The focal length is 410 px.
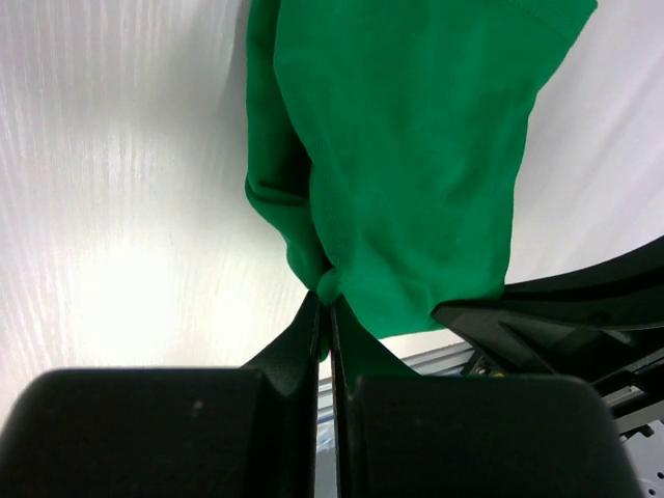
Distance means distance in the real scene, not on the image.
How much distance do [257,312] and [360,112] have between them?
0.492ft

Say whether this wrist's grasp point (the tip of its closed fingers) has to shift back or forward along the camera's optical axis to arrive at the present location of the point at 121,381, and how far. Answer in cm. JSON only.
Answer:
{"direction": "back", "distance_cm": 11.5}

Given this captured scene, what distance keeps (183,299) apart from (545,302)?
0.629 ft

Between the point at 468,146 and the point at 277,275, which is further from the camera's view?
the point at 277,275

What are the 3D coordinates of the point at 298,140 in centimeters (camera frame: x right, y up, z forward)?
(-1.4, 4.4, 16.1)

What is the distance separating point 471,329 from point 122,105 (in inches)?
7.86

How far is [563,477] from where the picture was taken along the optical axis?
2.9cm

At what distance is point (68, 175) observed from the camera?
0.514 feet

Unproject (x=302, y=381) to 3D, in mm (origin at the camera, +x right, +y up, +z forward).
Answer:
(-5, -23, 72)

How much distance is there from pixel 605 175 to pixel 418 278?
26.7 centimetres

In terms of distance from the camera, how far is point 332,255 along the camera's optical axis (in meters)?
0.154

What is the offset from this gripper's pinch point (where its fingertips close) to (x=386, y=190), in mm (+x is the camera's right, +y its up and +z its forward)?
(26, 44, 20)

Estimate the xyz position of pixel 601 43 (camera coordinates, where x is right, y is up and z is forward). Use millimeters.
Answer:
(165, 128, 248)

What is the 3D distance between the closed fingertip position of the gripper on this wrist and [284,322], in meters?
0.133

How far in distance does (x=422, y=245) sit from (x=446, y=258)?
1.8 centimetres

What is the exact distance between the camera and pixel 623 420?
195 mm

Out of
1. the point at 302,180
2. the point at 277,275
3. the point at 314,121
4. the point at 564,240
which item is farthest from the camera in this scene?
the point at 564,240

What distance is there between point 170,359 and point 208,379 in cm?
23.8

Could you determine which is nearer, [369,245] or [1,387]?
[369,245]

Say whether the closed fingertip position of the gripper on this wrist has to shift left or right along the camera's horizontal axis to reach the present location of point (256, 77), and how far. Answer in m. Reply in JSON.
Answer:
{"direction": "left", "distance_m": 0.026}

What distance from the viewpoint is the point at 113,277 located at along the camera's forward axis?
19.4cm

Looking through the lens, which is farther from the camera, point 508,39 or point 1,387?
point 1,387

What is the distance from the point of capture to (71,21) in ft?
0.423

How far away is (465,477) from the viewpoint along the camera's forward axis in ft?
0.097

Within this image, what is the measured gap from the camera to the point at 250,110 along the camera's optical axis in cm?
15.8

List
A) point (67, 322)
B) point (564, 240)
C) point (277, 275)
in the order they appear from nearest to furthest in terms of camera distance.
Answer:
point (67, 322), point (277, 275), point (564, 240)

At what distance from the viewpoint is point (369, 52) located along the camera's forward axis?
0.500ft
